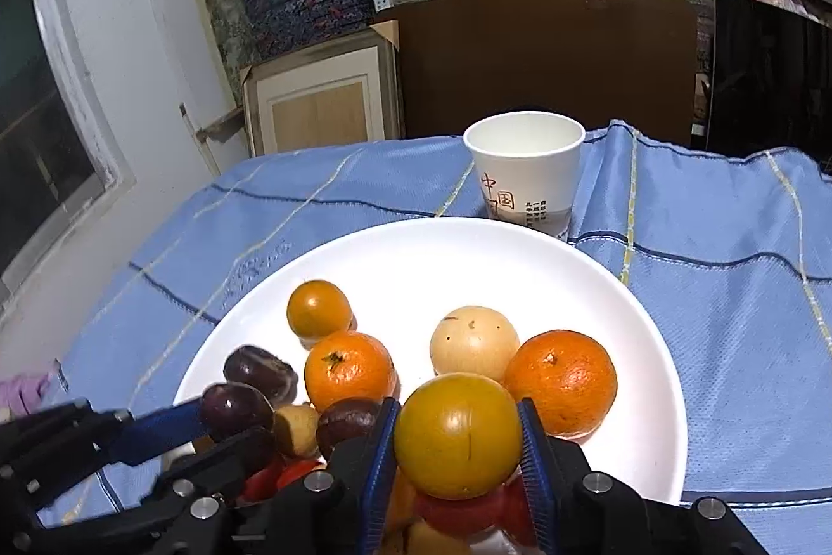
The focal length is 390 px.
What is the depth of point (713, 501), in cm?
6.6
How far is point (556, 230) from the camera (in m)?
0.242
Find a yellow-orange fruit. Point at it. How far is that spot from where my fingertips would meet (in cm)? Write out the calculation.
Where the fingertips would meet: pixel (463, 417), depth: about 12.9 cm
Yellow-orange fruit: pixel (457, 436), depth: about 9.6 cm
Ahead = object depth - fingertip depth = 9.6 - 12.9 = -3.3 cm
Right of the fingertips: about -0.2 cm
Down from the fingertips: about -0.4 cm
Straight-line distance = sqrt(ahead^2 + right^2 + down^2) = sqrt((-3.3)^2 + (-0.2)^2 + (-0.4)^2) = 3.3 cm
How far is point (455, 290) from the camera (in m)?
0.236
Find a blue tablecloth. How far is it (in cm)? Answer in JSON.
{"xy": [774, 335], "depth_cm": 18.0}
